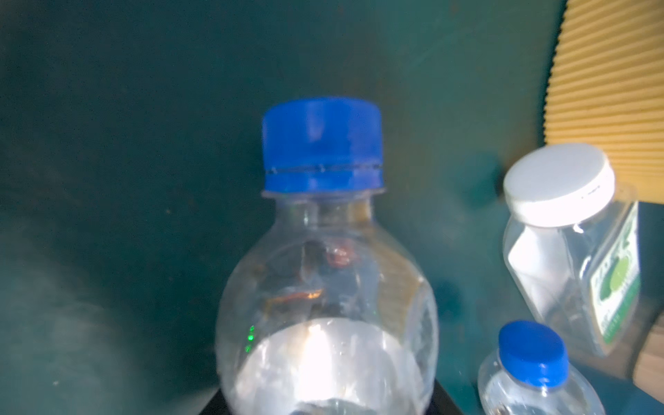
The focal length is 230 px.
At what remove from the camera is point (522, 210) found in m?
0.119

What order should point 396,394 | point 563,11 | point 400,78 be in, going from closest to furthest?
point 396,394, point 400,78, point 563,11

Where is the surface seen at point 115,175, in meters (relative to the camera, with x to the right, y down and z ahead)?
(-0.059, -0.014, 0.065)

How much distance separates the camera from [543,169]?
0.118 m

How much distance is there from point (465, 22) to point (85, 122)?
144mm

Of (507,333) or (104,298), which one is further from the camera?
(507,333)

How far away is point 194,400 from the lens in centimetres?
8.8

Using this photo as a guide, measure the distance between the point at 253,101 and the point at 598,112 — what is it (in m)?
0.171

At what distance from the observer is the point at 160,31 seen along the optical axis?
0.205ft

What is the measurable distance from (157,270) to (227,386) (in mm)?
40

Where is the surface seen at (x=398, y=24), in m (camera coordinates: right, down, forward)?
(0.028, -0.074, 0.090)

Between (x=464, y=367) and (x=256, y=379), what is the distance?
16.3 cm

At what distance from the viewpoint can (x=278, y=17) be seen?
0.073 meters

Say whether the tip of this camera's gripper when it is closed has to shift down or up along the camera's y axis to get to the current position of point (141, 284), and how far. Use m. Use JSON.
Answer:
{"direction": "up", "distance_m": 0.034}

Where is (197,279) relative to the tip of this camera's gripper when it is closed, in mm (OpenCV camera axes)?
(-43, -35, -15)

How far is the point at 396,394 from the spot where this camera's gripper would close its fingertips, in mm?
39

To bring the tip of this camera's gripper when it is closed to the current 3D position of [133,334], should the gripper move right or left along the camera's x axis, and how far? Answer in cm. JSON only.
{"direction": "left", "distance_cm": 6.1}

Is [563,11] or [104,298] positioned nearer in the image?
[104,298]

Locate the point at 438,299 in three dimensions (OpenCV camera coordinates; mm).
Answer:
(66, 39, 136)

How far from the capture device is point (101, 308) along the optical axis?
2.75 inches

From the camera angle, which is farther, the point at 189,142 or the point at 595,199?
the point at 595,199

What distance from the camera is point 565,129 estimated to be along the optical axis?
133mm

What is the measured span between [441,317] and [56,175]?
0.173 m

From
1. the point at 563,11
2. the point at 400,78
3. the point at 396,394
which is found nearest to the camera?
the point at 396,394

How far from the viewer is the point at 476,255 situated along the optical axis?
14.2cm

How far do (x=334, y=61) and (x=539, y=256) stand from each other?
0.471 ft

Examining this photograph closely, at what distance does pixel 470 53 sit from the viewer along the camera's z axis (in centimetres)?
10.8
